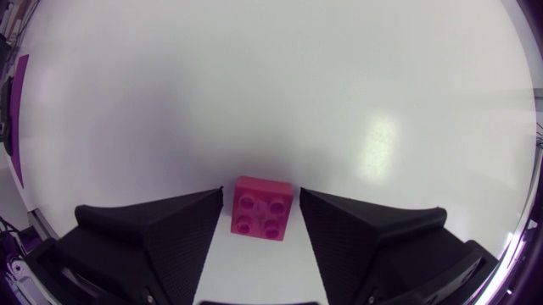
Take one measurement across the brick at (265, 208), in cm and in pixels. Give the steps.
Actual size ≈ 3.0 cm
Opposite edges: (233, 203), (289, 213)
Size in the image = sqrt((289 - 233)^2 + (213 - 203)^2) = 57 px
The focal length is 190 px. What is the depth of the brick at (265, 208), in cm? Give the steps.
Distance = focal length * actual size / size in the image = 190 * 3.0 / 57 = 10.0 cm
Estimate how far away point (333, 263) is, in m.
0.069
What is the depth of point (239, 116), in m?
0.114
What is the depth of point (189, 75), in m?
0.114
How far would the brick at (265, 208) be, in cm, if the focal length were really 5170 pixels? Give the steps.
Distance = focal length * actual size / size in the image = 5170 * 3.0 / 57 = 272.1 cm
